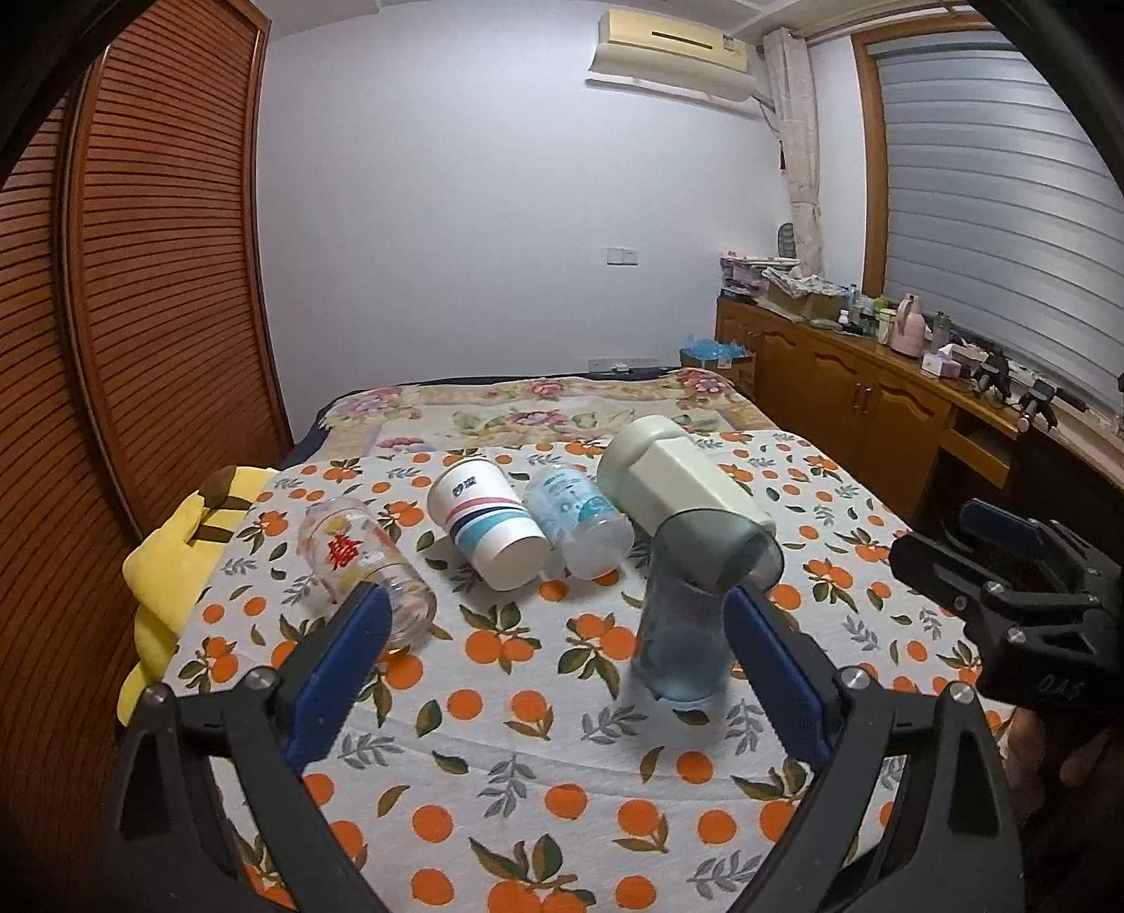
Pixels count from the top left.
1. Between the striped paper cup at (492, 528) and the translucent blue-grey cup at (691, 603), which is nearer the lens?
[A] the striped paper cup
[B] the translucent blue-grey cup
[B] the translucent blue-grey cup
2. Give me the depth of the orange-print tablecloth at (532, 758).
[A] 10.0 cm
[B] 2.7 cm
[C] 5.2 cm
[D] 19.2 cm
[D] 19.2 cm
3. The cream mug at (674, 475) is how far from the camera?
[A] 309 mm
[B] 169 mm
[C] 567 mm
[A] 309 mm
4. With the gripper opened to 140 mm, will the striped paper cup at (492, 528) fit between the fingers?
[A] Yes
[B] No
[A] Yes
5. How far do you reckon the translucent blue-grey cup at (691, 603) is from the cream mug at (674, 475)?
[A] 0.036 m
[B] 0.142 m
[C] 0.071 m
[B] 0.142 m
